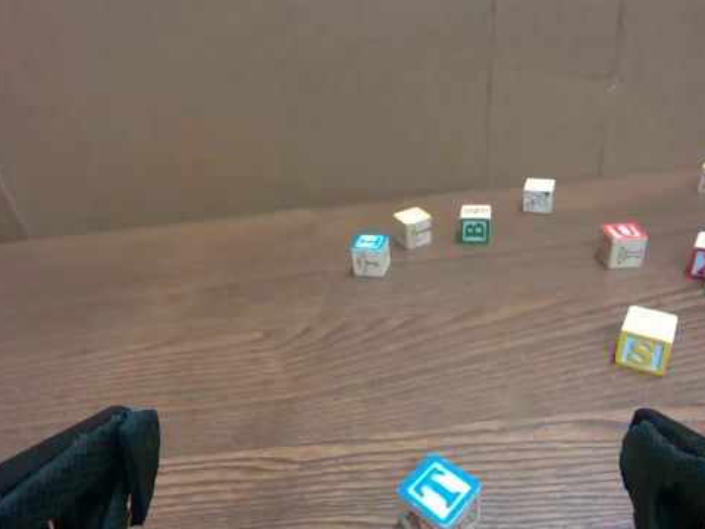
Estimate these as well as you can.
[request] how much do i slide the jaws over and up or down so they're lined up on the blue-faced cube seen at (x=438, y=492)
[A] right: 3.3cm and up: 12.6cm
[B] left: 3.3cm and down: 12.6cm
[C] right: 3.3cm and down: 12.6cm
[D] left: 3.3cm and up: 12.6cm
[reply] C
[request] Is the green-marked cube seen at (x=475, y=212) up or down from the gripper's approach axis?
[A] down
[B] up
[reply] A
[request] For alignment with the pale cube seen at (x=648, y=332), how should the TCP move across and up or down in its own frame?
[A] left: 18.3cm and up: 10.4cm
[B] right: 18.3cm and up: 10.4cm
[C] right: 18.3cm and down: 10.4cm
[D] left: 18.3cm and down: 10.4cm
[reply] C
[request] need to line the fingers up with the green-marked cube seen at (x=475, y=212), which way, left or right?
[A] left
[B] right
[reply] B
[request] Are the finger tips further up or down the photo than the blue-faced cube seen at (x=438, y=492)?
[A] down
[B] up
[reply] B
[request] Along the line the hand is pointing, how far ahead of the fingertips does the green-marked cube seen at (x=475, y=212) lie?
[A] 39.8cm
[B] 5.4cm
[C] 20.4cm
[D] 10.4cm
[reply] A
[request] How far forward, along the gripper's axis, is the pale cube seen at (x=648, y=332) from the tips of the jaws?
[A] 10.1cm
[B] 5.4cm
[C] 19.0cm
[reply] C
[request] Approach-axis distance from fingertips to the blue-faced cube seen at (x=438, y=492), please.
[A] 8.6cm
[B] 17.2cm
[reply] A
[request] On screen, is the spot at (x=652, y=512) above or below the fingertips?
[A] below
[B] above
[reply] A
